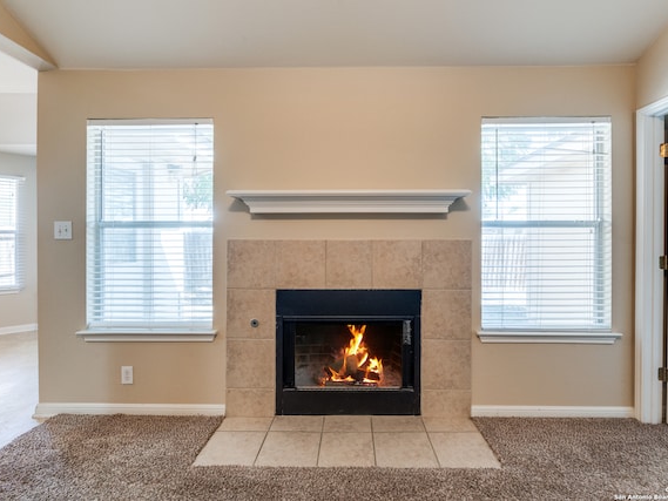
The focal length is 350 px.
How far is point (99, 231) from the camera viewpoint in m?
2.32

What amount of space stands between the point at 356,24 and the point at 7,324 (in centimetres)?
542

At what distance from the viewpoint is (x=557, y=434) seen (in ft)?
6.55

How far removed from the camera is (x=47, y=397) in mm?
2301

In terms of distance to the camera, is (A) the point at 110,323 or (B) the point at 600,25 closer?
(B) the point at 600,25

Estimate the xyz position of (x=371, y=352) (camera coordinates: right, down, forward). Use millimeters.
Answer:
(254, 686, 2364)

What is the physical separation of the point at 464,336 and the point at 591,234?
1032 mm

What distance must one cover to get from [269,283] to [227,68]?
4.56 ft

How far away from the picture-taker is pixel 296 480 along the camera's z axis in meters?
1.64

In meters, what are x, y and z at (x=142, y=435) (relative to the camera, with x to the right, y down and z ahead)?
(-1.09, 1.06, 2.03)

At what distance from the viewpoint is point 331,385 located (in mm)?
2315

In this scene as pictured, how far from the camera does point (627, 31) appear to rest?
1.98 metres

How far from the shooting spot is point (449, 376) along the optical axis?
2.22 m

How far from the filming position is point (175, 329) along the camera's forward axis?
2307 mm

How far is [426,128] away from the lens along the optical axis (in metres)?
2.22

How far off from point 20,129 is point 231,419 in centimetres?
391

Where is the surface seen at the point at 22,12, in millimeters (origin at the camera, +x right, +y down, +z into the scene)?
(-1714, -1314, 1969)

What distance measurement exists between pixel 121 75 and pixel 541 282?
299 cm

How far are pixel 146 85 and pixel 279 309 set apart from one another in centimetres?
167
